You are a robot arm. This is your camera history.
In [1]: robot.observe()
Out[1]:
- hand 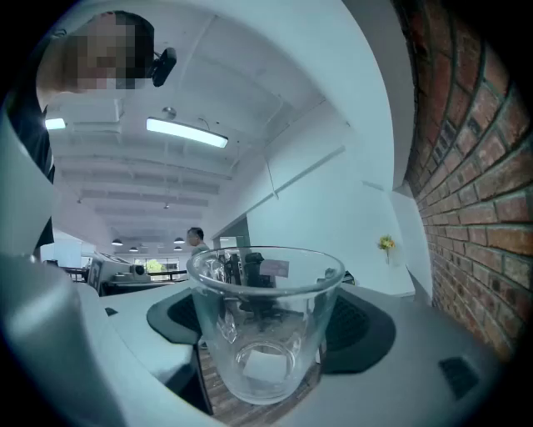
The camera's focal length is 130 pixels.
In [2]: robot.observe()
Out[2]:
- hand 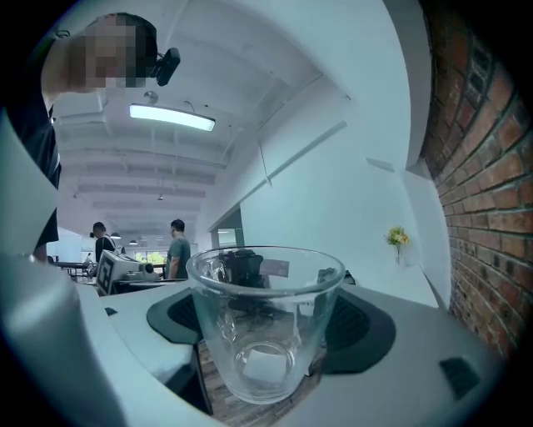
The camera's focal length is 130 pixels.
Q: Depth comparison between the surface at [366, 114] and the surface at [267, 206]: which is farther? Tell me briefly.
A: The more distant is the surface at [267, 206].
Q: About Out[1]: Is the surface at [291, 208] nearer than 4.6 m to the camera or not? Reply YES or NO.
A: YES.
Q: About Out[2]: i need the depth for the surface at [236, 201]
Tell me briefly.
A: It's roughly 2.63 m from the lens.
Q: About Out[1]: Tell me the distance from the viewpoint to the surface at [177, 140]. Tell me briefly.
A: I'd say 2.05 m.
